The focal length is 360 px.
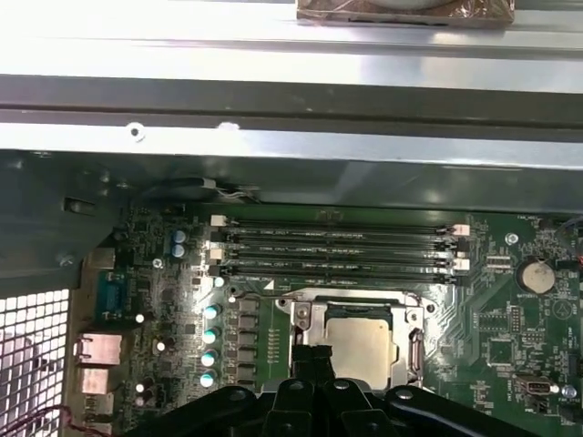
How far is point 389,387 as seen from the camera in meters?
0.22

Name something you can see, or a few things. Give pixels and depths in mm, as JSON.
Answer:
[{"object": "case wall", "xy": [291, 101], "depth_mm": 86}, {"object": "coin battery", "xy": [536, 276], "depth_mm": 224}, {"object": "cpu", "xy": [360, 346], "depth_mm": 220}]

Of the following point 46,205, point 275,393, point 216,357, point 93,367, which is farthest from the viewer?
point 216,357

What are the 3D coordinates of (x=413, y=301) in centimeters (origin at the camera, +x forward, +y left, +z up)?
(22.7, -7.8, -5.0)

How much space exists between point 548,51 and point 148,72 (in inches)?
11.73

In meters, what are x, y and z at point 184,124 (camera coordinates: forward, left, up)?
(0.088, 0.026, 0.024)

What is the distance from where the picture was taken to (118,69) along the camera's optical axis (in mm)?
269

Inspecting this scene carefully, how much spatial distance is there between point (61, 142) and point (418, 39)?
26.4 centimetres

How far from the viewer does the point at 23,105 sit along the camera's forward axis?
0.289 ft

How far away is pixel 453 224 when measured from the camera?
9.08 inches

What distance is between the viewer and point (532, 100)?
86mm

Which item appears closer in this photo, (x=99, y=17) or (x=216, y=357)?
(x=216, y=357)

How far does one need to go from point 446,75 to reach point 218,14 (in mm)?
178

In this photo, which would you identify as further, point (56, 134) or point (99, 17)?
point (99, 17)

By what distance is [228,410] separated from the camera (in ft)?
0.33

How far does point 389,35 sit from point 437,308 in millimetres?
200

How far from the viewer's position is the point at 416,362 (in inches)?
8.68

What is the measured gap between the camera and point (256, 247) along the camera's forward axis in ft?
0.76
